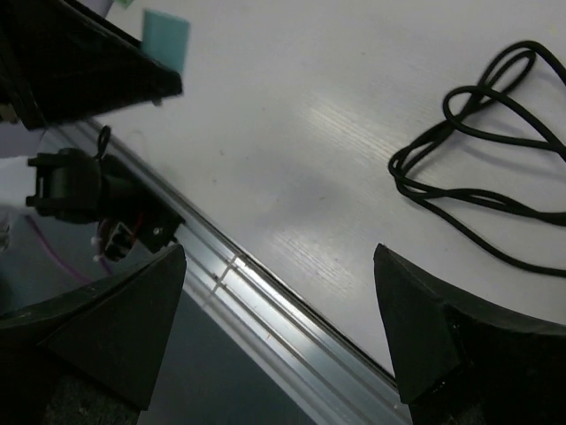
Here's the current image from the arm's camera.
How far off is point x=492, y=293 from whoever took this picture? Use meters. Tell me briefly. Point x=492, y=293 has a depth from the camera of 0.329m.
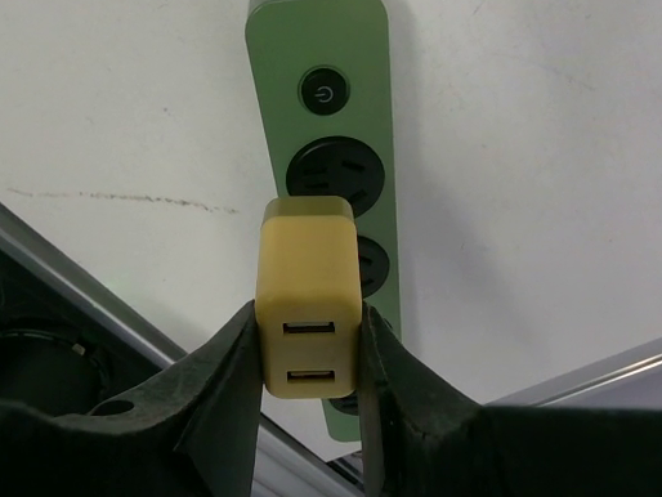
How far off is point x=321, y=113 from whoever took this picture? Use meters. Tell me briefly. Point x=321, y=113 has a depth from the camera of 0.176m.
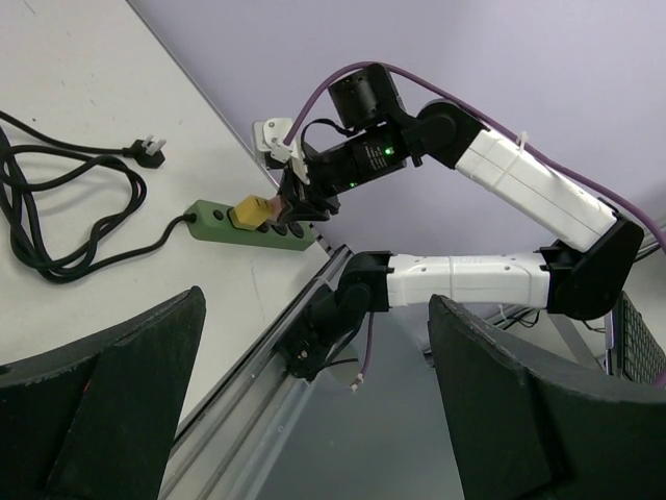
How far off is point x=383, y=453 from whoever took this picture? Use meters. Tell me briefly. Point x=383, y=453 has a depth from the camera of 0.567m.
